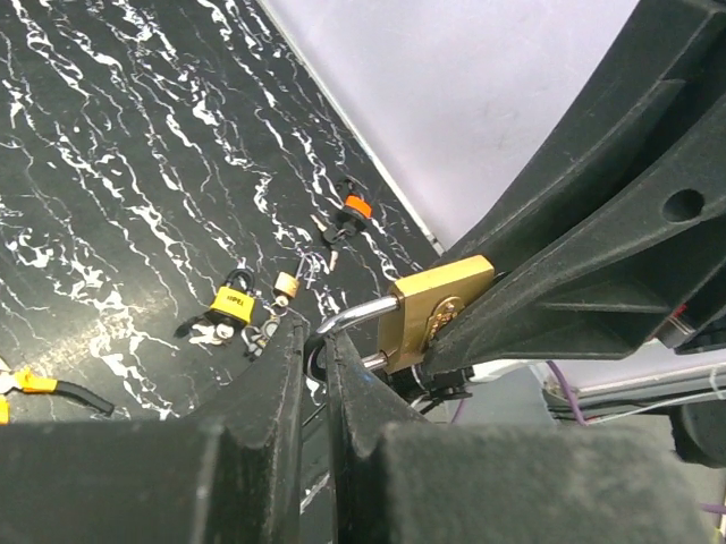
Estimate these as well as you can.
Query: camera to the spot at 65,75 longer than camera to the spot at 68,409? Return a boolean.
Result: True
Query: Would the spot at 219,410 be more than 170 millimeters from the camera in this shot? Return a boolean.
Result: False
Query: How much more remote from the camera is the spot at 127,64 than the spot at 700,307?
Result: Approx. 460 millimeters.
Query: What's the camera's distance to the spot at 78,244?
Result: Approx. 512 millimeters.
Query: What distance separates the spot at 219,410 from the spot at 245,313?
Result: Approx. 502 millimeters.
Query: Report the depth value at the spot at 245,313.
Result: Approx. 568 millimeters.
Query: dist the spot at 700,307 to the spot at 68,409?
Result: Approx. 500 millimeters.
